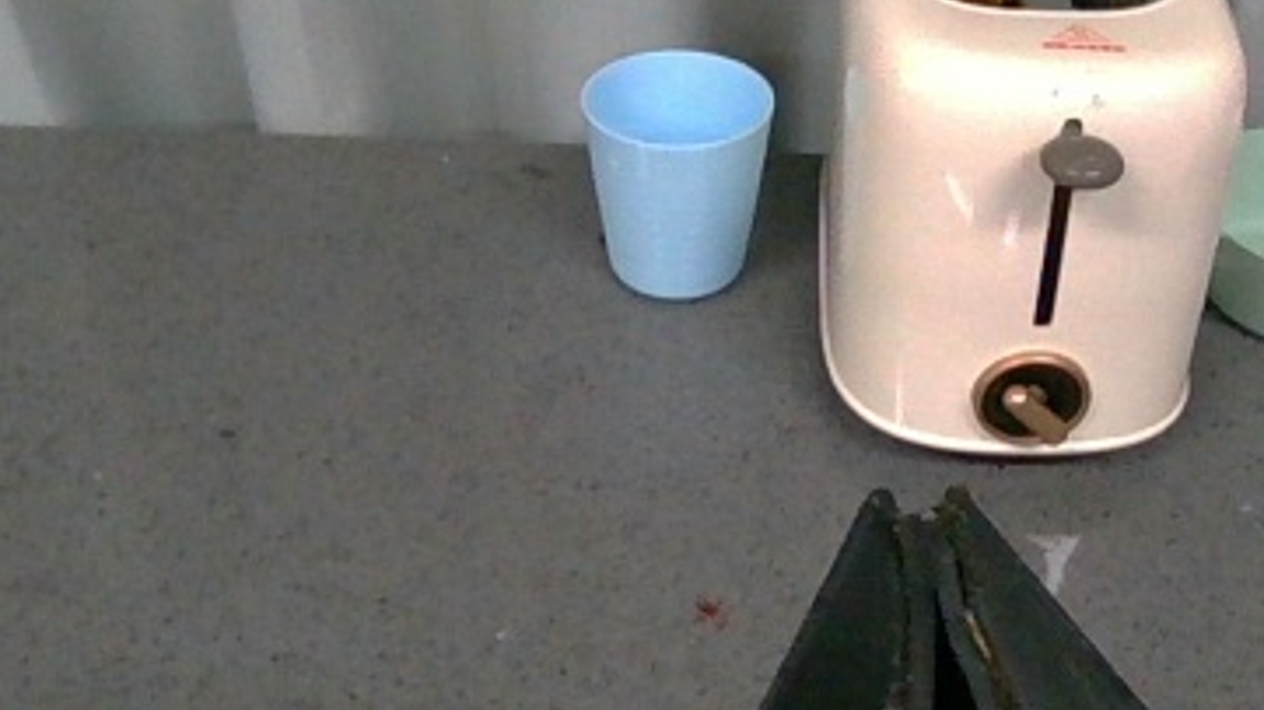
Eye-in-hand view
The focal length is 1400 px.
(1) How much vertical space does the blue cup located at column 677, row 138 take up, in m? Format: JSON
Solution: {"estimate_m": 0.082}
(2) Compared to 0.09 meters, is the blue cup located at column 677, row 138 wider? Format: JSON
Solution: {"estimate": false}
